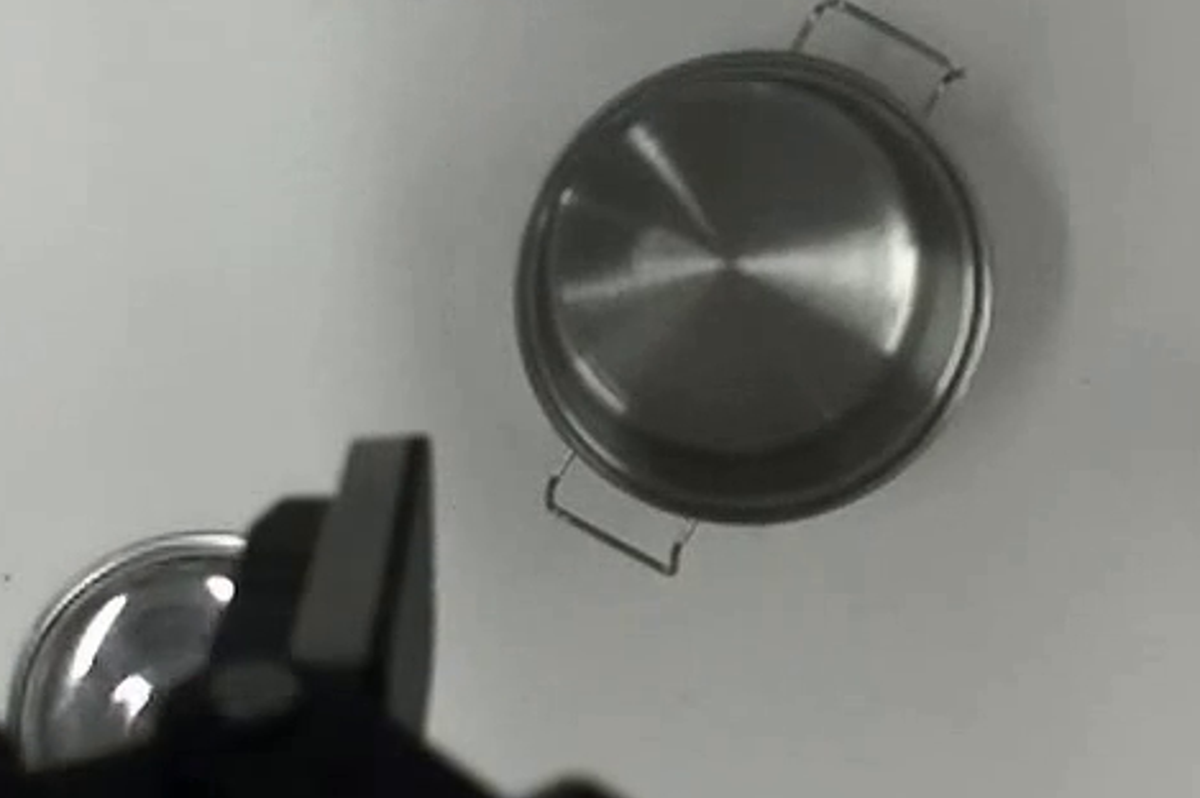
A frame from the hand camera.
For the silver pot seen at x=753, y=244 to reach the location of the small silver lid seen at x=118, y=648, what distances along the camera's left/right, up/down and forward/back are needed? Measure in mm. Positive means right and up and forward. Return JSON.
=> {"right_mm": -145, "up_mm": -93, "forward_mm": 17}
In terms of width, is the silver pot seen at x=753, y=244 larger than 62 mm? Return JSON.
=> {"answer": true}
